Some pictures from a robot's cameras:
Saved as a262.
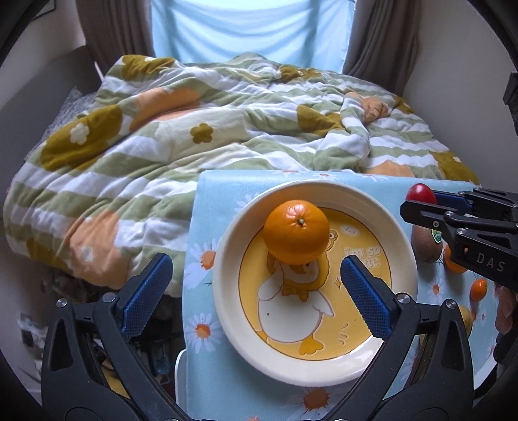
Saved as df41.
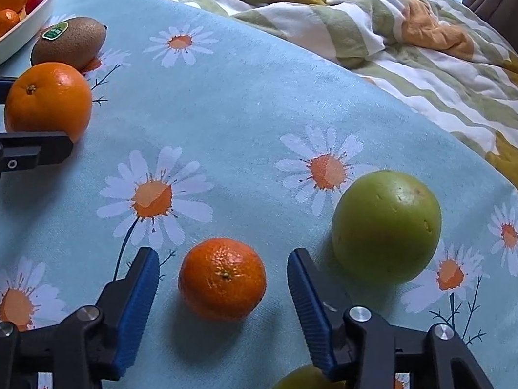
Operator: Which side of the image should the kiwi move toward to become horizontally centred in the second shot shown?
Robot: right
